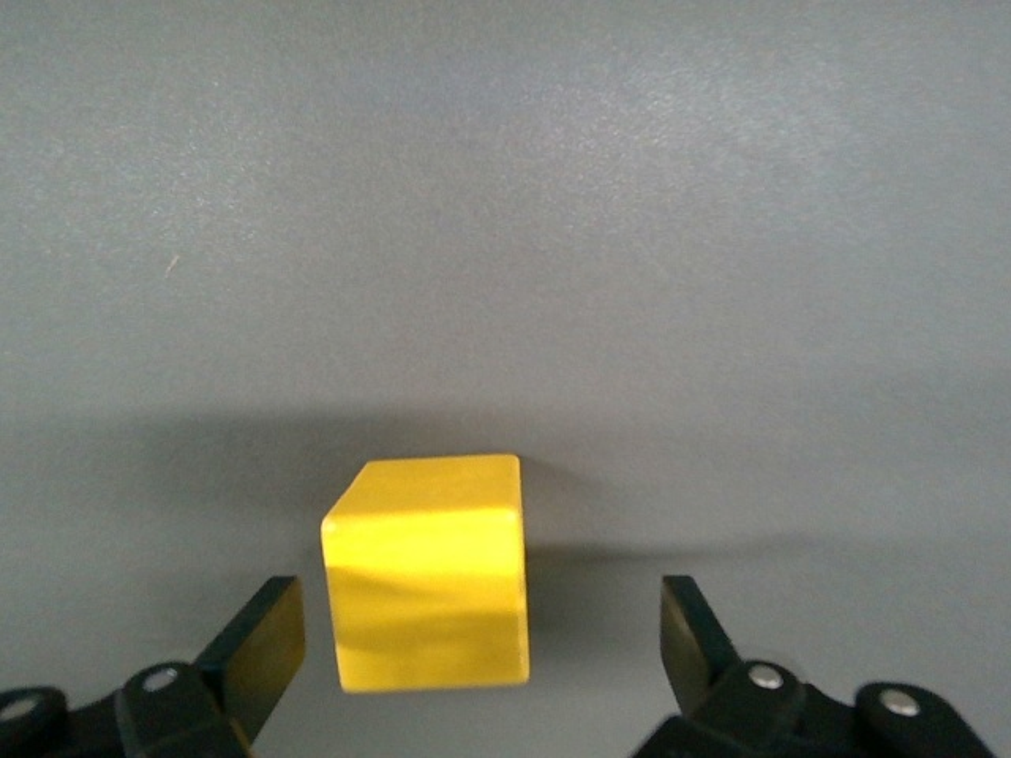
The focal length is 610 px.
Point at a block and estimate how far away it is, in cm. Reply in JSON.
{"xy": [422, 536], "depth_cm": 14.9}
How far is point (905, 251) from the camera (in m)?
0.193
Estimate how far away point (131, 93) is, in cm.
18.4
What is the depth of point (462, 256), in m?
0.192
